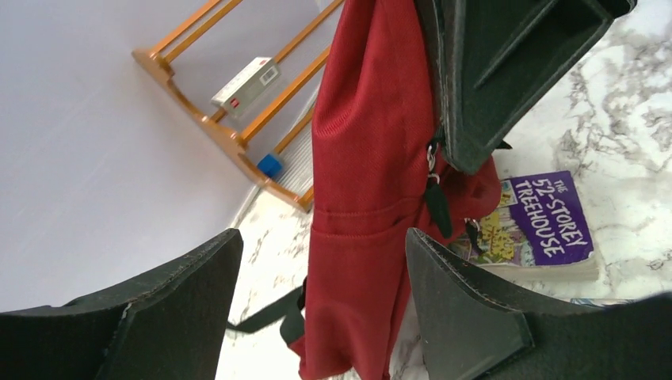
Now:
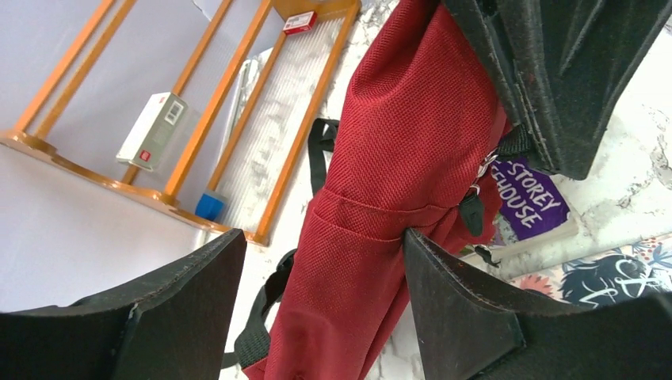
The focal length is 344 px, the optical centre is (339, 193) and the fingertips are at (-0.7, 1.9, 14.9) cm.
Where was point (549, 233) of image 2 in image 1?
[567, 268]
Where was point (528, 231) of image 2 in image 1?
[547, 259]
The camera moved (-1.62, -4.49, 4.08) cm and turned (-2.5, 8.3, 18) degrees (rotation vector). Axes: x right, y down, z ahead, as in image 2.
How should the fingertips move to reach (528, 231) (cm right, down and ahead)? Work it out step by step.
In image 1: (547, 259)
Lens distortion: small
Without the rotation = (547, 259) rotated by (2.5, -8.3, -18) degrees = (491, 185)
Parallax in y = 185 - 231 = -46 px
Pixels from centre = 185 - 193 = -8 px
Depth = (focal length * move down - pixels from centre * move ahead) / parallax = (344 * (-4.49) - (-8) * 4.08) / (-46) = (-1544.56 - (-32.64)) / (-46) = -1511.92 / (-46) = 32.9 cm
Right of the camera ≈ 18.4 cm
Down from the camera ≈ 3.6 cm
From the fingertips = (right, down, depth) - fingertips = (18.4, 3.6, 32.9) - (-0.7, 1.9, 14.9) = (19.1, 1.7, 18.0) cm
Between the fingers? no
